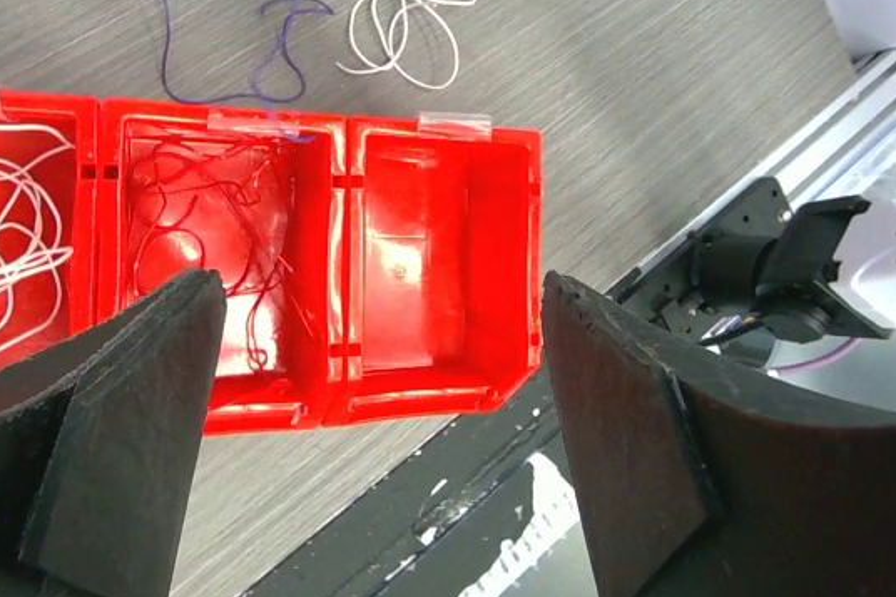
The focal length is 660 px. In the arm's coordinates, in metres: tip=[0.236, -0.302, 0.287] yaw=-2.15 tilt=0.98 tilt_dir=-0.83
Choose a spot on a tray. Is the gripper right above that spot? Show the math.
Tray: pixel (437, 144)
Going straight down, the gripper lands at: (230, 259)
Error right in the image ≈ 0.113 m
Error up in the image ≈ 0.069 m
Image right, in the arm's axes = (cos(yaw), sin(yaw)) = (cos(-2.15), sin(-2.15)) = (-0.547, -0.837)
Image up, in the arm's axes = (-sin(yaw), cos(yaw)) = (0.837, -0.547)
Move = error right × image right + error up × image up = 0.113 × (-0.547, -0.837) + 0.069 × (0.837, -0.547) = (-0.004, -0.132) m
Target = tip + move = (0.236, -0.302) + (-0.004, -0.132) = (0.232, -0.434) m
Distance to move = √((-0.004)² + (-0.132)²) = 0.132 m
Lined up (within 0.02 m)? 0.132 ≥ 0.02, so no
